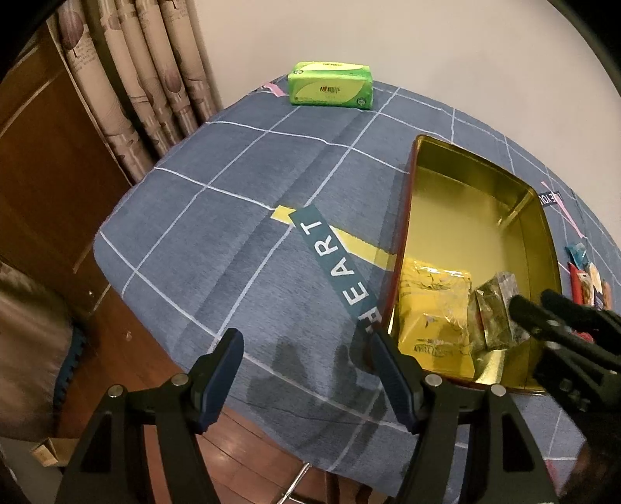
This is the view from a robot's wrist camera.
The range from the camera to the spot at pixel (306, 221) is twenty-two centimetres.
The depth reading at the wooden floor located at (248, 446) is fifty-three centimetres.
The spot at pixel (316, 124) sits thirty centimetres from the camera.
